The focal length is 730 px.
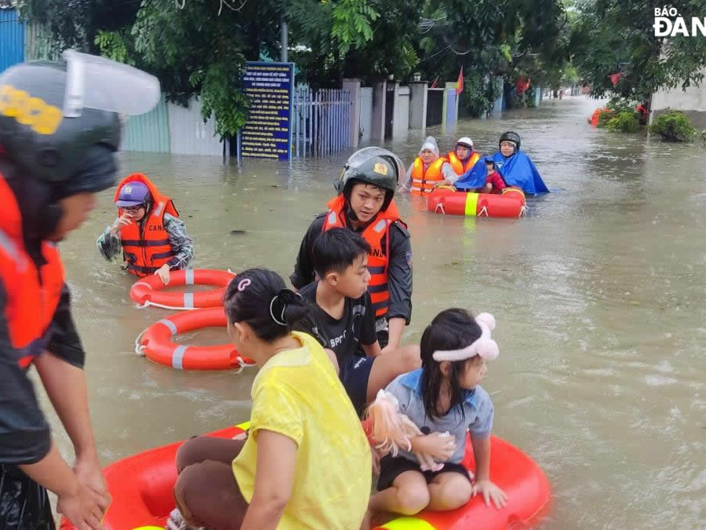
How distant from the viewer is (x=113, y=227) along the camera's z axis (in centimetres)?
566

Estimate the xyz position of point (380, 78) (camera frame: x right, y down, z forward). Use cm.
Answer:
(66, -463, 1828)

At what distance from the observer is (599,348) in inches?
188

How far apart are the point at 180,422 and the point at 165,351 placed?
0.65 meters

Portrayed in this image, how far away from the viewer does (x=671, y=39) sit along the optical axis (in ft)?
23.4

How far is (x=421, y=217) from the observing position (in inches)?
352

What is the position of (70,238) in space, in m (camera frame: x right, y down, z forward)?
(-2.79, -0.26, 7.08)

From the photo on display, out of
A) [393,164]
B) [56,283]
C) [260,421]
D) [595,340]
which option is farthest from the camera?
[595,340]

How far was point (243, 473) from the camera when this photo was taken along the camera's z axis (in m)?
2.11

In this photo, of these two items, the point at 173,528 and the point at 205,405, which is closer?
the point at 173,528

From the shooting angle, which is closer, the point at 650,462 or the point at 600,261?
the point at 650,462

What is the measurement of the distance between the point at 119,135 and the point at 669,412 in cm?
345

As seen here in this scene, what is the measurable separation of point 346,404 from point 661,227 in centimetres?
731

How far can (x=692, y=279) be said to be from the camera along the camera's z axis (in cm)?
637

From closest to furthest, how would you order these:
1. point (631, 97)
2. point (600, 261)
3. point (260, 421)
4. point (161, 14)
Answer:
point (260, 421)
point (600, 261)
point (161, 14)
point (631, 97)

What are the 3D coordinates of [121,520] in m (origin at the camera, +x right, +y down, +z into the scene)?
(-0.76, 0.84, 2.37)

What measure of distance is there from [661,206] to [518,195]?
2.08m

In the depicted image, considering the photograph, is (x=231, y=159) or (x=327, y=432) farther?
(x=231, y=159)

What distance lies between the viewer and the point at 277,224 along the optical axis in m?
8.20

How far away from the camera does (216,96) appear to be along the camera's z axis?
12579 mm

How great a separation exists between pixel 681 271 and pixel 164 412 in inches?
191

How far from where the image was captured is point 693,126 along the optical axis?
1971 centimetres

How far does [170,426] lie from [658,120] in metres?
18.2
